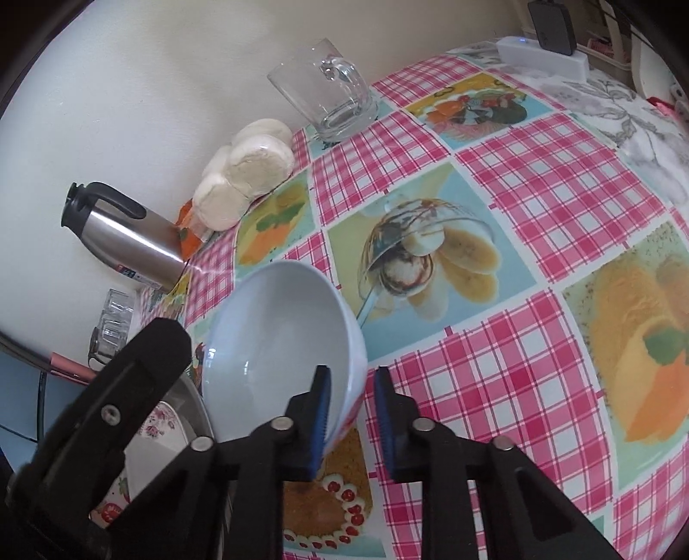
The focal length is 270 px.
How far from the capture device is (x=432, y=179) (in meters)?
0.173

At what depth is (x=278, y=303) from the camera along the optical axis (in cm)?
15.3

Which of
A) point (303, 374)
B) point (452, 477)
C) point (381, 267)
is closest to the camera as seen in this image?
point (452, 477)

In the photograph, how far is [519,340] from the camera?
11.1 centimetres

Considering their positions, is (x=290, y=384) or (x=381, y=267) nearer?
(x=290, y=384)

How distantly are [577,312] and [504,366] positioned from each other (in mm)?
49

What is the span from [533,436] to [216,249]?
15.07 inches

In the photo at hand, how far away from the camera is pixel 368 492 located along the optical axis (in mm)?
122

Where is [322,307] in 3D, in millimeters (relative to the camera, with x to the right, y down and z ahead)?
(-14, 2, 140)

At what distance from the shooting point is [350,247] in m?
0.192

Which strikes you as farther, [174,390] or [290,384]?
[174,390]

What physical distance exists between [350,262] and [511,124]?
18.0cm

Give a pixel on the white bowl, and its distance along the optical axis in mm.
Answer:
[280, 344], 156 mm

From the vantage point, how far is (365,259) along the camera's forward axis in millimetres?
180

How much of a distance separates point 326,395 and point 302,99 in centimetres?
29.3

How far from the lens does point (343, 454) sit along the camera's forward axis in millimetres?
141

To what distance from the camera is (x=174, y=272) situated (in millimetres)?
389

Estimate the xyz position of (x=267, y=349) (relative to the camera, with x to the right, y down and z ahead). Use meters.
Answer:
(-0.051, 0.029, 0.159)
